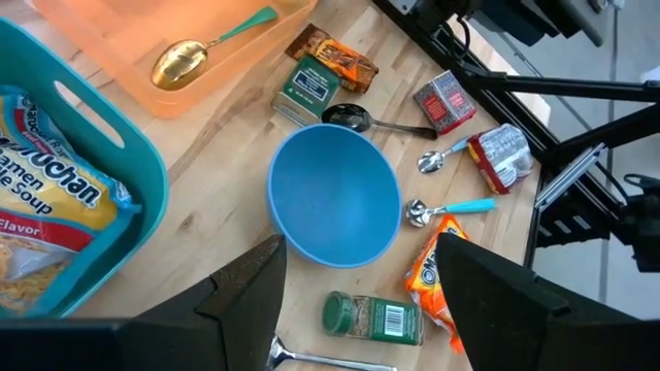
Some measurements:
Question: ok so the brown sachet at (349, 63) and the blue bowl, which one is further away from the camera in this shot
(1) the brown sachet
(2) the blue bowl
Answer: (1) the brown sachet

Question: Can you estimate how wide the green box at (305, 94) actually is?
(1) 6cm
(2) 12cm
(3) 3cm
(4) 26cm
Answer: (1) 6cm

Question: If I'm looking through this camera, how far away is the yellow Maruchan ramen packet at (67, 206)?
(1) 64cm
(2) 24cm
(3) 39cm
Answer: (2) 24cm

